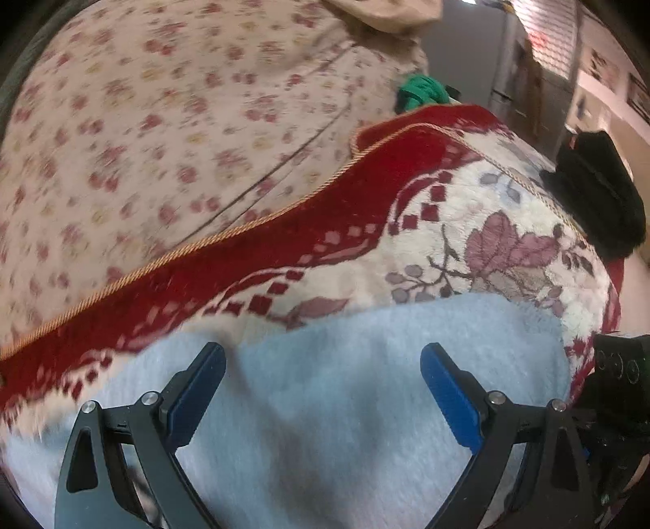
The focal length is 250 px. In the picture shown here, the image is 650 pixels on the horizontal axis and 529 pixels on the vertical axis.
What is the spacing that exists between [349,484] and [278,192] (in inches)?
14.19

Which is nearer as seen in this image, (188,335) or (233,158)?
(188,335)

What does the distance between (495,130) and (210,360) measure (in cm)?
67.3

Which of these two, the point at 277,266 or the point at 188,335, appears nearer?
the point at 188,335

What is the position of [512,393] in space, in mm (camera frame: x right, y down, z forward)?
(126, 79, 116)

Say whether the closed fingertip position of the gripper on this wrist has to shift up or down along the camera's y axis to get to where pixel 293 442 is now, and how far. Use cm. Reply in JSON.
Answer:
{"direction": "down", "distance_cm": 6.1}

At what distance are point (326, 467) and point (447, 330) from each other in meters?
0.125

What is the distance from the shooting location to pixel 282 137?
0.340 meters

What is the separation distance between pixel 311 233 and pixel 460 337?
0.259 metres

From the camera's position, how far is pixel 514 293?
9.45 inches

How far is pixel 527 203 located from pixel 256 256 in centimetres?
38.3

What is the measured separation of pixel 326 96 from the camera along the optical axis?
36.0cm

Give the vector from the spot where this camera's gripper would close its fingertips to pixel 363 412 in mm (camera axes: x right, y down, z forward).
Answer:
(24, 49, 3)

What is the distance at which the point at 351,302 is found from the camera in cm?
26.3

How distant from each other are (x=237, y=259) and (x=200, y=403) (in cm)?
26.3

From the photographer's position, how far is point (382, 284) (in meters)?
0.286

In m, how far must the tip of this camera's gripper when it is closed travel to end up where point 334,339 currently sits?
0.048

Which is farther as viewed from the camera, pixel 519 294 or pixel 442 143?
pixel 442 143

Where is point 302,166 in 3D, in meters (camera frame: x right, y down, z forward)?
(-0.033, -0.167, 0.365)

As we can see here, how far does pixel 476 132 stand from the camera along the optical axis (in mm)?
384

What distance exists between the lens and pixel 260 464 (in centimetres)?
10.5

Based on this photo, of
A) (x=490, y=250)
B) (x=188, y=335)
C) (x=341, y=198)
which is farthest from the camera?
(x=341, y=198)

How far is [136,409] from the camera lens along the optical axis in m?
0.056

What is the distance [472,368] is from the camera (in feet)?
0.452

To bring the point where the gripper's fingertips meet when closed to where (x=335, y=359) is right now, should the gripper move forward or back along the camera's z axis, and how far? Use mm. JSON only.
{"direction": "forward", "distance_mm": 33}

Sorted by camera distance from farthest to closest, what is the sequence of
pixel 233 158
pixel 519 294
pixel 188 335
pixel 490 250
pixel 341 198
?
pixel 341 198, pixel 233 158, pixel 490 250, pixel 519 294, pixel 188 335

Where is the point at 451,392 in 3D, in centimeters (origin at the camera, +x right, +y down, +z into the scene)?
(4.8, 4.4, 7.7)
